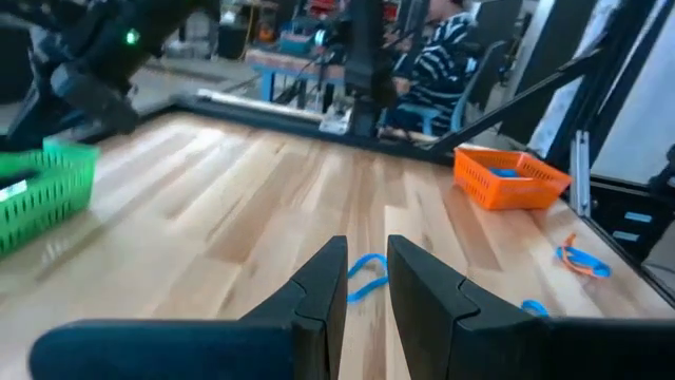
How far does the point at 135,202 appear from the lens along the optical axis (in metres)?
0.368

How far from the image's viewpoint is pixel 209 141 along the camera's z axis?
549 mm

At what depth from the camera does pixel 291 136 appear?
634mm

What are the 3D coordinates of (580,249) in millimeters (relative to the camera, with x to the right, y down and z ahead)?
(315, 74, 442)

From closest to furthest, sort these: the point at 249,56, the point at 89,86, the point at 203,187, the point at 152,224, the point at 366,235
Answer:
the point at 89,86 < the point at 152,224 < the point at 366,235 < the point at 203,187 < the point at 249,56

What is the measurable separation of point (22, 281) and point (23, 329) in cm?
5.1

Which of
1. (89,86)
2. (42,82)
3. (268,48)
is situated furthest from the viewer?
(268,48)

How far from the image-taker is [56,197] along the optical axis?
0.300m

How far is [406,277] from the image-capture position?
0.084 metres

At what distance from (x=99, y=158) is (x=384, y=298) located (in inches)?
15.81

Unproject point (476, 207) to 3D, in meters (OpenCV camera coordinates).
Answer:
(0.202, 0.021, 0.504)

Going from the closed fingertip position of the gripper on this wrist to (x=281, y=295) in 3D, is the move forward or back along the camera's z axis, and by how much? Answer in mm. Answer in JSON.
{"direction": "back", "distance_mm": 43}

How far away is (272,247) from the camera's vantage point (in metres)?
0.340

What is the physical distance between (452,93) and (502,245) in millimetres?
1545

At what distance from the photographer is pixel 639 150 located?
2315mm

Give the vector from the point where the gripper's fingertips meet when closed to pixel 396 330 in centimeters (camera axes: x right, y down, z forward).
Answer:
(3.5, 9.2, 16.4)

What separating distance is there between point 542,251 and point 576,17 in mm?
3572

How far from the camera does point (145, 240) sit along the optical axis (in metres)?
0.317

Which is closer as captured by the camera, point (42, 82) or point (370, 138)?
point (42, 82)

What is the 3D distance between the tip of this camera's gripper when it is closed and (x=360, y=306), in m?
0.196

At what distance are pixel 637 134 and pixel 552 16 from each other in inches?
63.47

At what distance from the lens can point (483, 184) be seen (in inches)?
19.56

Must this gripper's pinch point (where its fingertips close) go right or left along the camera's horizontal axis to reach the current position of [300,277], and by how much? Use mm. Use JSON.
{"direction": "left", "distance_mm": 19}

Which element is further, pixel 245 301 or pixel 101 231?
pixel 101 231

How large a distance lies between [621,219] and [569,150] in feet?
0.583

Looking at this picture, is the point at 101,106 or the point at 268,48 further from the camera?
the point at 268,48

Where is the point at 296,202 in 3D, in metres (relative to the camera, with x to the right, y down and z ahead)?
(-0.054, 0.012, 0.428)
